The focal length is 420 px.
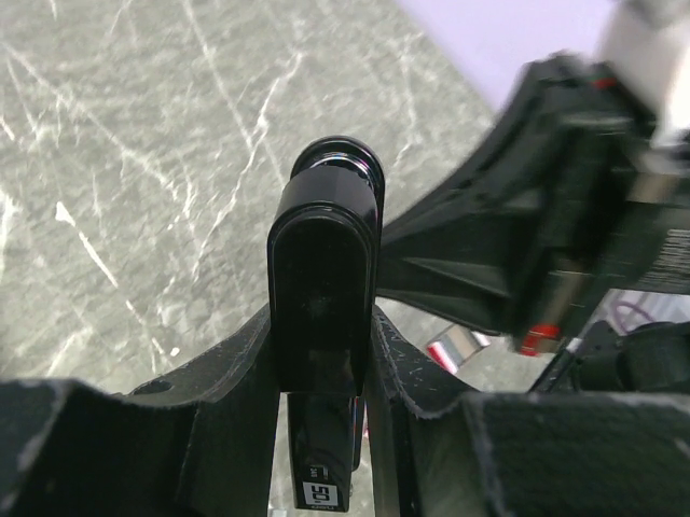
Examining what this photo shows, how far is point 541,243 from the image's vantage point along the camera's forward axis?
0.487 ft

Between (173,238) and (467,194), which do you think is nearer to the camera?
(467,194)

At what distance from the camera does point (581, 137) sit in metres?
0.12

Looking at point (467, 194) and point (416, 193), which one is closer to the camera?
point (467, 194)

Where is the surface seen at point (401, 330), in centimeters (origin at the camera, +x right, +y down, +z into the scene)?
(6.1, 7.3, 44.5)

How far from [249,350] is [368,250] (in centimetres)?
3.7

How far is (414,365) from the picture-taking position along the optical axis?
0.09 meters

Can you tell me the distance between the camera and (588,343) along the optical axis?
1.641ft

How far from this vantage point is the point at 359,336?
0.384 feet

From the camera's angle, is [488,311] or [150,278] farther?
[150,278]

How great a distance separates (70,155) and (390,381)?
436 mm

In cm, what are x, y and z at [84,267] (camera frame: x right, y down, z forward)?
(-22.4, 0.6, 36.3)

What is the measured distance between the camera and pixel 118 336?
350 mm

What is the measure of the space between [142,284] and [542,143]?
34.6 centimetres

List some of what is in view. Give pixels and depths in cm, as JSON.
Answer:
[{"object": "black stapler", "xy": [323, 269], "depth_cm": 10.8}]

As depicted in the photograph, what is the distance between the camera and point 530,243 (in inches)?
6.10

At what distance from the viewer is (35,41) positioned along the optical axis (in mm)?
437

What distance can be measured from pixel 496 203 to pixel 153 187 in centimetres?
36.4
